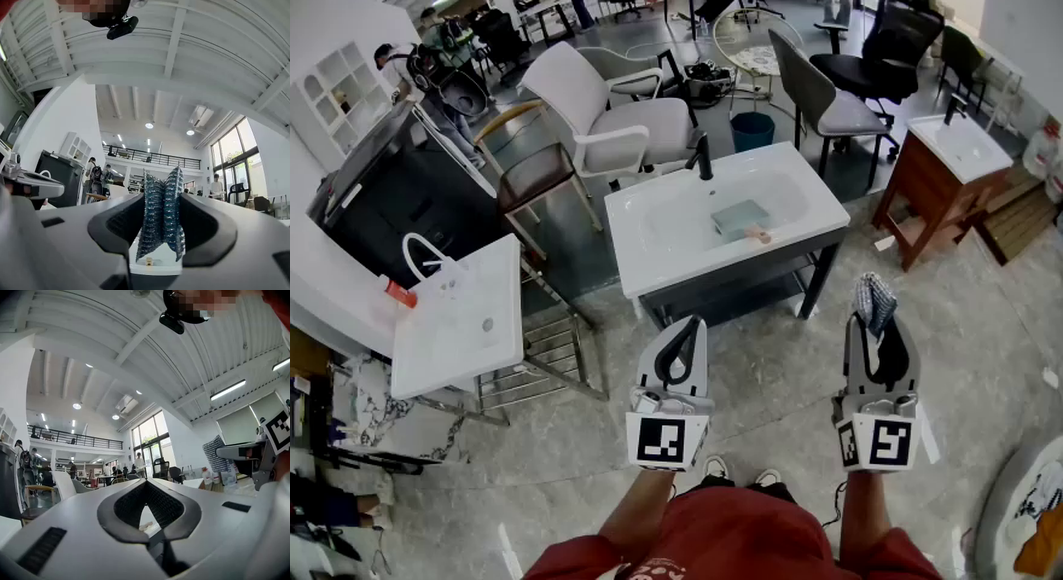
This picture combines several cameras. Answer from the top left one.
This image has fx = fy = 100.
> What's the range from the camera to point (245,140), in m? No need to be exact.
around 2.85 m
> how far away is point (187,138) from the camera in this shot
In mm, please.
around 6424 mm
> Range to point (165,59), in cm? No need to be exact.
around 117 cm
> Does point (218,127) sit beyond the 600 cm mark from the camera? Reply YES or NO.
NO
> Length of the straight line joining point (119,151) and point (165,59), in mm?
around 6285 mm
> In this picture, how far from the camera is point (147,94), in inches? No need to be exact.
around 205 in
